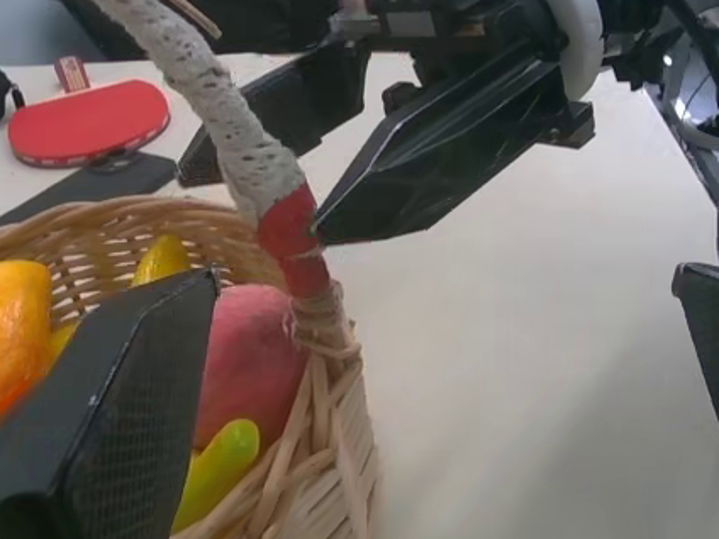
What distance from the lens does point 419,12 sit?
0.190 meters

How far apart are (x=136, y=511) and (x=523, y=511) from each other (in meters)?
0.246

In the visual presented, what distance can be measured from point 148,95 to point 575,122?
61.2 cm

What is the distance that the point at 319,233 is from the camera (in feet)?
0.479

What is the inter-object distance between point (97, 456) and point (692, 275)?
84 millimetres

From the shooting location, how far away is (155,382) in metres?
0.075

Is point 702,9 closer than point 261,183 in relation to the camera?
No

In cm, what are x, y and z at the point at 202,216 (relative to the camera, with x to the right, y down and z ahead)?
(-7.3, -2.5, 31.0)

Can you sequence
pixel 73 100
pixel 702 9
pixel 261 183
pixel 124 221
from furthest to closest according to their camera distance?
pixel 73 100 → pixel 124 221 → pixel 702 9 → pixel 261 183

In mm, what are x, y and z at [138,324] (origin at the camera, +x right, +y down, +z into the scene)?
(-24, 6, 74)

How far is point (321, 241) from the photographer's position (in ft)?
0.489

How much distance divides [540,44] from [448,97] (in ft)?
0.135

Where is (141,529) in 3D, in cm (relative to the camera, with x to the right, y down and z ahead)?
(-2.3, 2.7, 7.1)

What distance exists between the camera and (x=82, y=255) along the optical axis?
331mm

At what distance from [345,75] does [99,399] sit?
167 millimetres

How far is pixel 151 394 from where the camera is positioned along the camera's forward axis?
0.074 metres

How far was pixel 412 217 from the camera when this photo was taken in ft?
0.512

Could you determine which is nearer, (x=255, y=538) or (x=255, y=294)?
(x=255, y=538)

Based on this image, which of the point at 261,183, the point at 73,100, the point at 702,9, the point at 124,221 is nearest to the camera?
the point at 261,183

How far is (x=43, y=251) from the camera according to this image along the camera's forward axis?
1.065 ft

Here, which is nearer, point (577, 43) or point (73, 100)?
point (577, 43)

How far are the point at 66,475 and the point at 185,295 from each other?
0.034m

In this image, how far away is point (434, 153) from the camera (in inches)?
5.80
